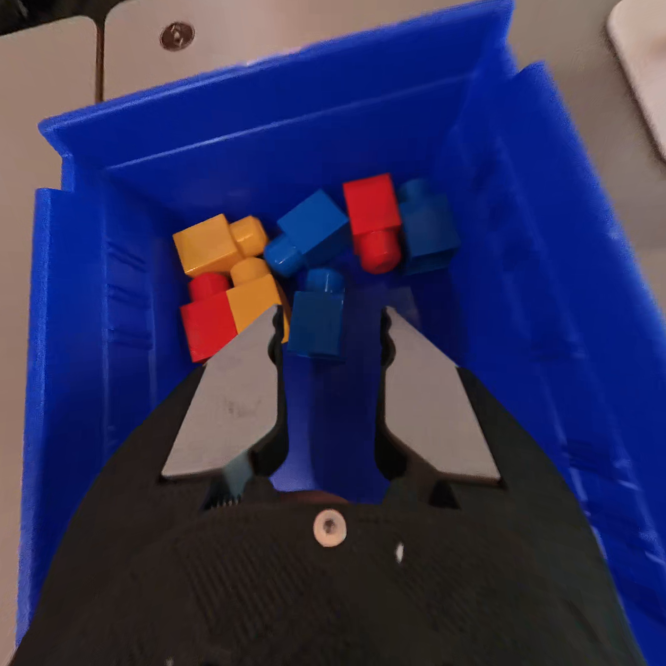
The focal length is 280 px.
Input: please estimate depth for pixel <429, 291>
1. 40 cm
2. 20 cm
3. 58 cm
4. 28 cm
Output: 2
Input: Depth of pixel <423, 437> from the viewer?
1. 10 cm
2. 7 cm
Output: 2
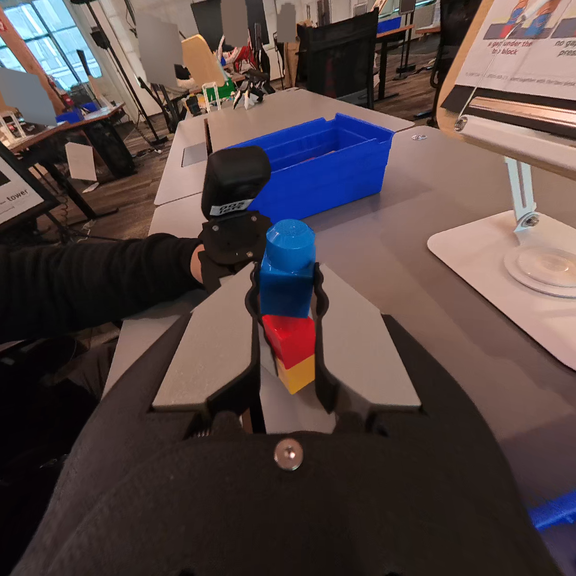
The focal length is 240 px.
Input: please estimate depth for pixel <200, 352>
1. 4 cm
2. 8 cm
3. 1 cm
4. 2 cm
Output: 2
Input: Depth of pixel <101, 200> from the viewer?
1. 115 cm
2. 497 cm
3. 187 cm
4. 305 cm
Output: 4
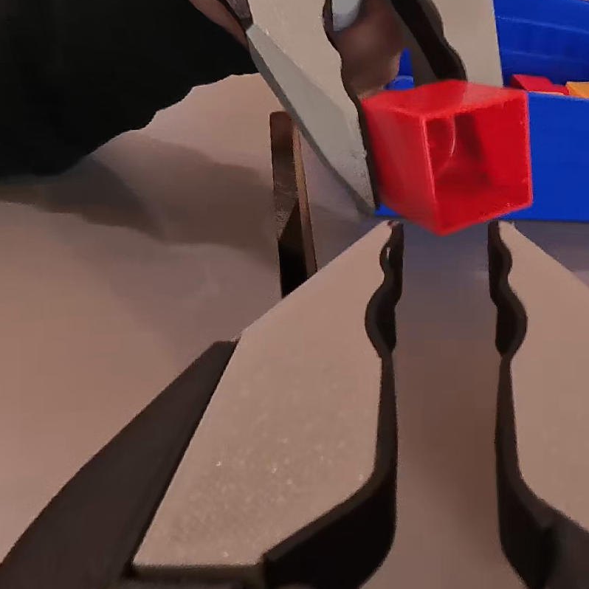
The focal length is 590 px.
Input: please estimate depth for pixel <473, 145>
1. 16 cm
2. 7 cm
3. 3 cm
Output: 1
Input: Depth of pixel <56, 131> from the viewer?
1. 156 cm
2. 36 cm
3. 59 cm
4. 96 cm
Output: 2
